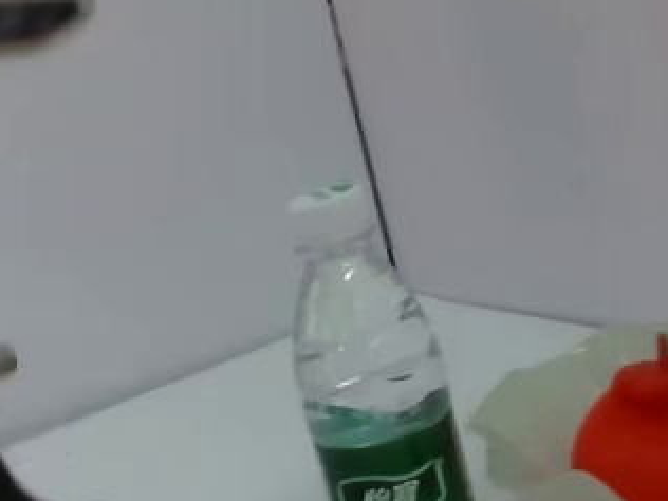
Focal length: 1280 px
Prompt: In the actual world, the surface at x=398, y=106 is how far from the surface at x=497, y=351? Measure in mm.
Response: I get 232 mm.

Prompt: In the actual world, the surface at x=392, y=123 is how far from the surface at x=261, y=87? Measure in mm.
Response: I get 105 mm.

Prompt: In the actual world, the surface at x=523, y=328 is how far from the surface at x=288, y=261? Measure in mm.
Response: I get 222 mm.

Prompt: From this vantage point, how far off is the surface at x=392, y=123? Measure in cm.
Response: The surface at x=392, y=123 sits about 99.8 cm away.

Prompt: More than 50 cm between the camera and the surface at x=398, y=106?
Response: Yep

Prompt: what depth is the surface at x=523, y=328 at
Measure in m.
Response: Roughly 0.884 m from the viewpoint.

